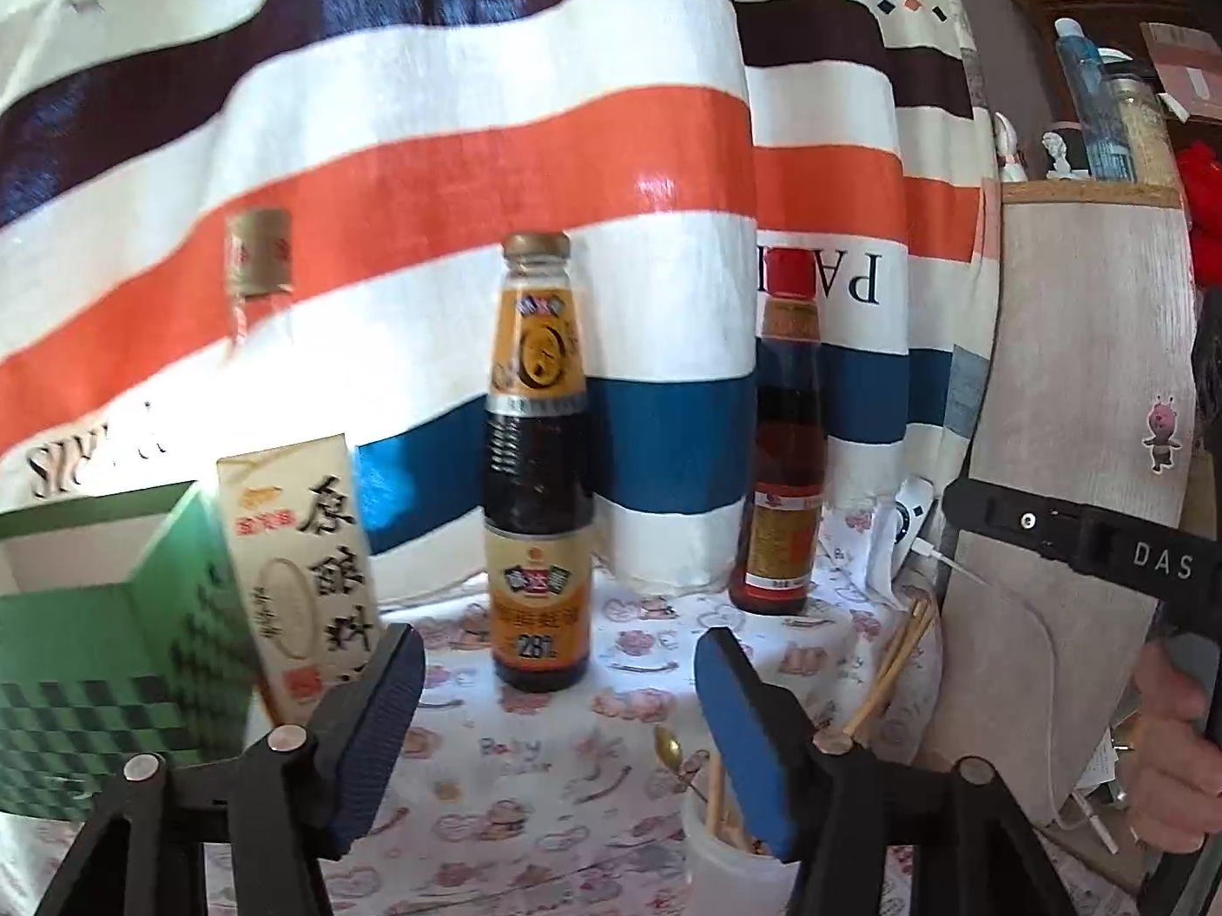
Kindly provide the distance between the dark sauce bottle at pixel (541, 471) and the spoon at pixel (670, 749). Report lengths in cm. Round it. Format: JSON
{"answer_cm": 16}
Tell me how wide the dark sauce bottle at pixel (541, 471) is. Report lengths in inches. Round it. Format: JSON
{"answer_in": 2}
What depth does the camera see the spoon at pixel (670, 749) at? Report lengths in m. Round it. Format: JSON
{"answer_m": 0.26}
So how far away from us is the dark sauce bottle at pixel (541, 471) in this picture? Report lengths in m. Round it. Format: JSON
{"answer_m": 0.26}
